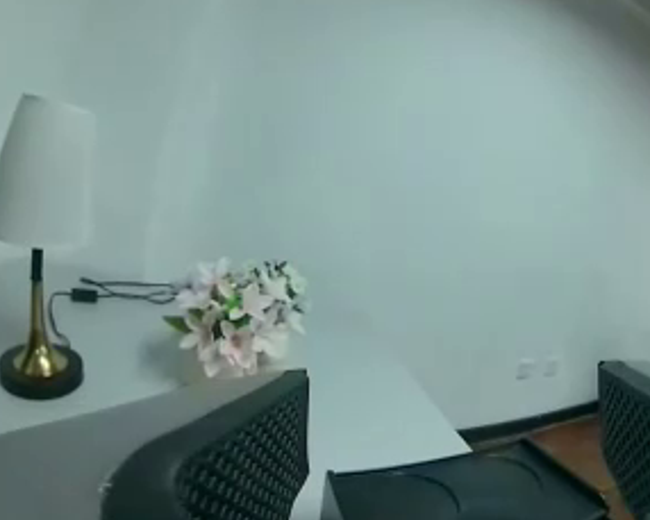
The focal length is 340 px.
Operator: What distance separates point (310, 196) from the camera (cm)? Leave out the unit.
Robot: 117.7
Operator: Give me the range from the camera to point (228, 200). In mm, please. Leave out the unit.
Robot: 1165
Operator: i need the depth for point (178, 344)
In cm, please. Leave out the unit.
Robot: 69.8
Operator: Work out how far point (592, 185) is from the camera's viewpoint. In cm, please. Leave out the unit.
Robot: 124.1
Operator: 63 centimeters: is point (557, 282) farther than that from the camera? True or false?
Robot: true
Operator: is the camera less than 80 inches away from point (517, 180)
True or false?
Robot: true
